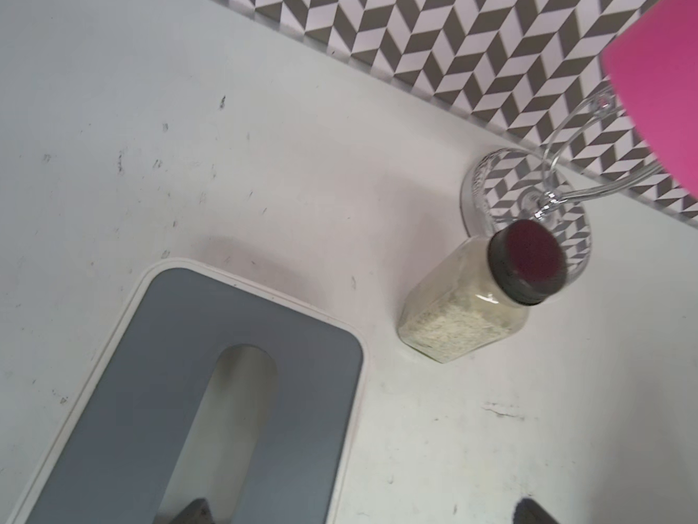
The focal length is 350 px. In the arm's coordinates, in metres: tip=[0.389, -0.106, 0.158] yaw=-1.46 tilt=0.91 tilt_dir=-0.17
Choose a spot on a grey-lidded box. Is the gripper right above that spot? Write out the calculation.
Grey-lidded box: at (119, 436)
Where the gripper would land: (282, 486)
Offset right in the picture ≈ -0.073 m
Offset up in the picture ≈ 0.020 m
Picture right, in the arm's axes = (cos(yaw), sin(yaw)) = (cos(-1.46), sin(-1.46)) = (0.111, -0.994)
Picture up, in the arm's axes = (-sin(yaw), cos(yaw)) = (0.994, 0.111)
Move = offset right * picture right + offset up * picture up = -0.073 * (0.111, -0.994) + 0.020 * (0.994, 0.111) = (0.012, 0.075) m
New position = tip + move = (0.389, -0.106) + (0.012, 0.075) = (0.401, -0.031) m
Distance to move = sqrt(0.012^2 + 0.075^2) = 0.076 m
Lined up (within 0.02 m)? 0.076 >= 0.02, so no
